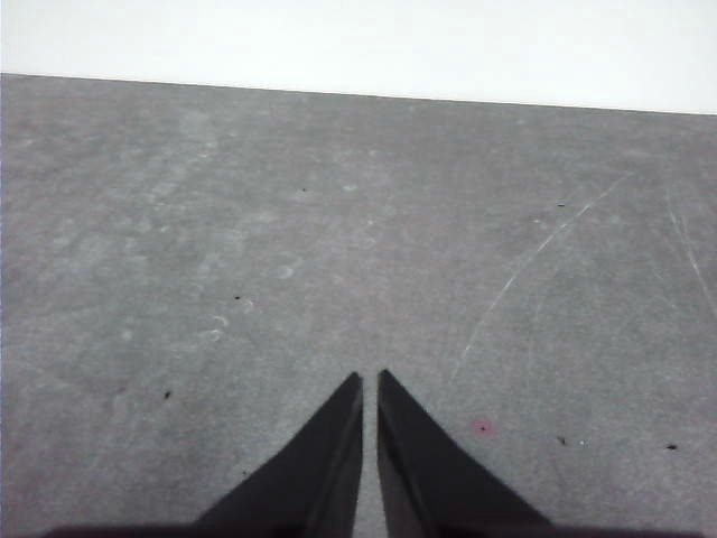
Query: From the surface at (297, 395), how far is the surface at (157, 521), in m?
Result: 0.083 m
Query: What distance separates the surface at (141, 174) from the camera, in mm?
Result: Roughly 459 mm.
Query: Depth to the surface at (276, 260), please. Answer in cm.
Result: 35.8 cm.
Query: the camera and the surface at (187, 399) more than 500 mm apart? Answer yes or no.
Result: no
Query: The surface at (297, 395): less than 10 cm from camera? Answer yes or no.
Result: no
